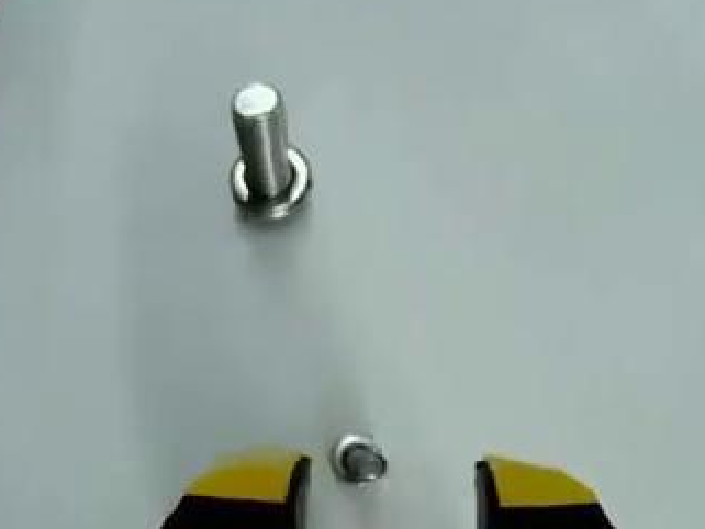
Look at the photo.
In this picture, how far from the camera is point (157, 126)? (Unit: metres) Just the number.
0.228
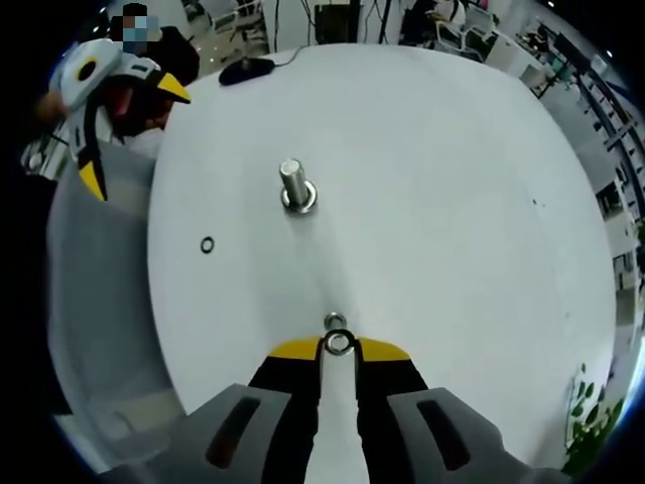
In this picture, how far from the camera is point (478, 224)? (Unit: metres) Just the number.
0.216
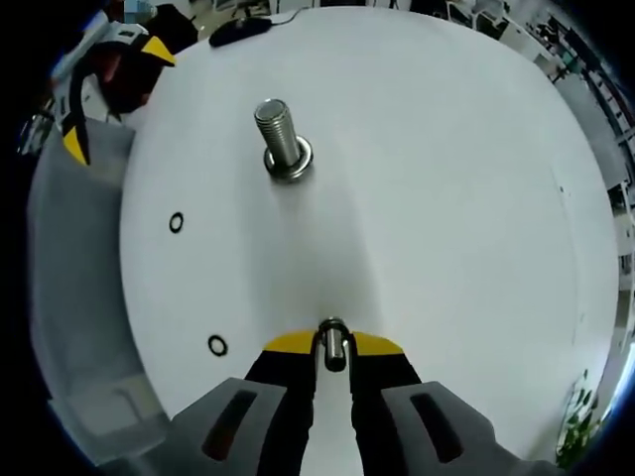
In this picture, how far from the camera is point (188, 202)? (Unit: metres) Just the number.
0.155
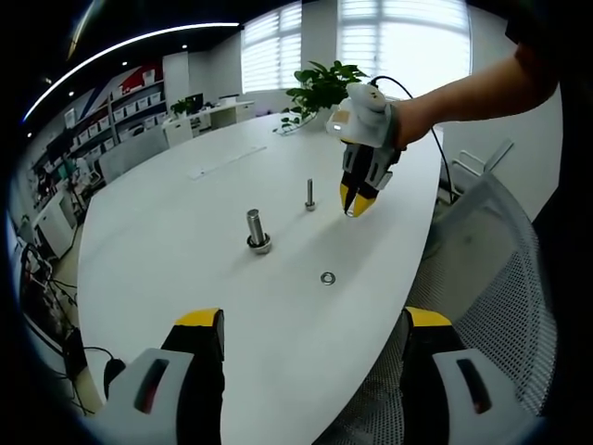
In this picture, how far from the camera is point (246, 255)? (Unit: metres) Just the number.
0.281
